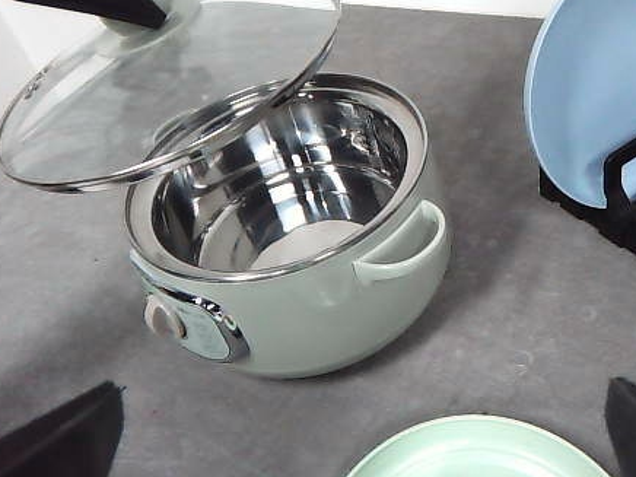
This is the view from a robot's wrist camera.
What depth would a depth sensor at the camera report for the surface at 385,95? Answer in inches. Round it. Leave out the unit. 21
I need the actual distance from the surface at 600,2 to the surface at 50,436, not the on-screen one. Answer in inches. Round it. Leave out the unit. 20
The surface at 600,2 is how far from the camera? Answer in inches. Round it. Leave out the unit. 19
